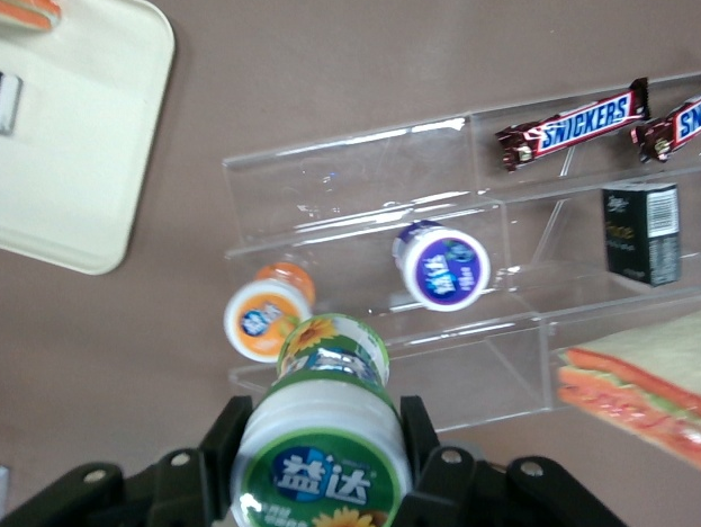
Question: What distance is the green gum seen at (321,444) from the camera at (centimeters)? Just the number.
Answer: 12.0

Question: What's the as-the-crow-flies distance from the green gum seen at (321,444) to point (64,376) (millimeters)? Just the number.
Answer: 465

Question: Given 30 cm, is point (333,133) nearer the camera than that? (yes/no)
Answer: no

